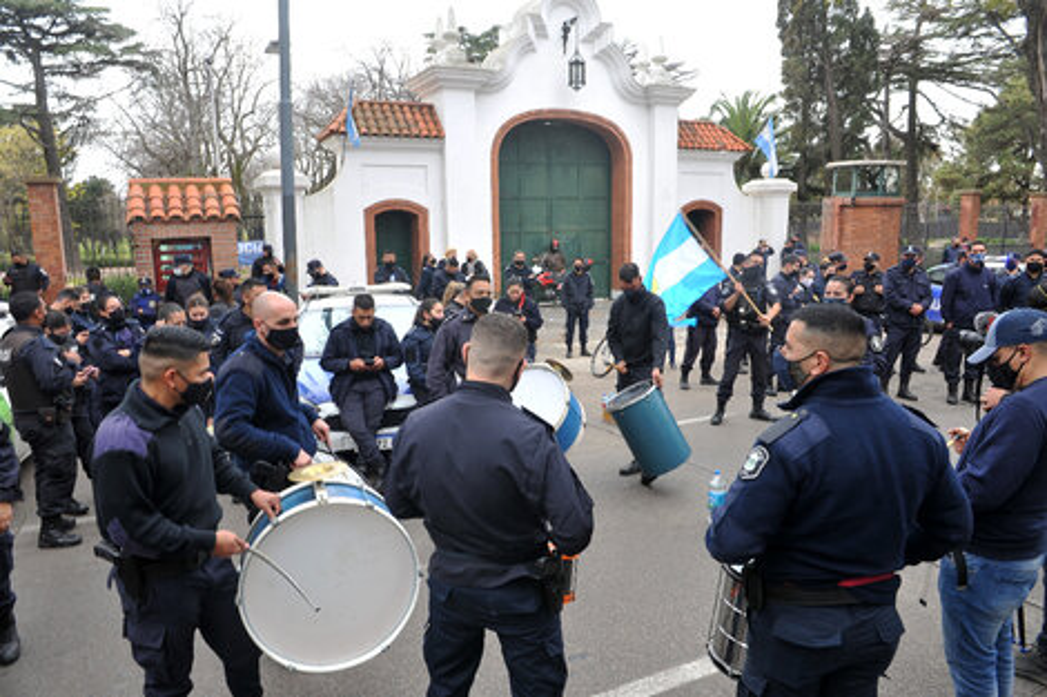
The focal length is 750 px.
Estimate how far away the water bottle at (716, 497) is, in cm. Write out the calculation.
Edges: (718, 469), (709, 518)
True size: about 36.3 cm
Size in the image = sqrt((718 - 709)^2 + (518 - 469)^2) = 50 px
Distance from the camera = focal length * true size / size in the image = 750 * 36.3 / 50 = 544.5 cm
